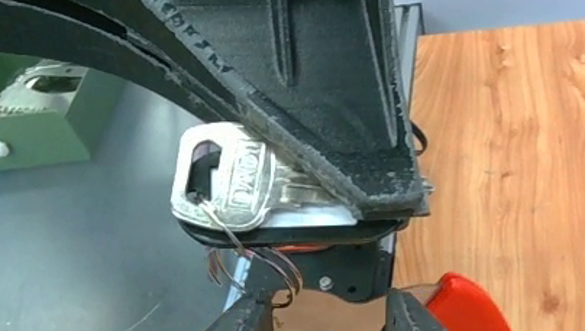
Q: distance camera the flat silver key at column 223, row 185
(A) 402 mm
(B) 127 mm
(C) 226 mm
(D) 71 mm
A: B
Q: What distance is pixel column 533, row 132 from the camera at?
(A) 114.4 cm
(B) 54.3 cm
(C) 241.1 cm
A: B
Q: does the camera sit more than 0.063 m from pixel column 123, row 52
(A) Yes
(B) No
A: A
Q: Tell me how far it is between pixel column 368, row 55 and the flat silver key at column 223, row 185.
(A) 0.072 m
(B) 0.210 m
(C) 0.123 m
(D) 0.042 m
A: D
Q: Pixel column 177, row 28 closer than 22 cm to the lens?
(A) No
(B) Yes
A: B
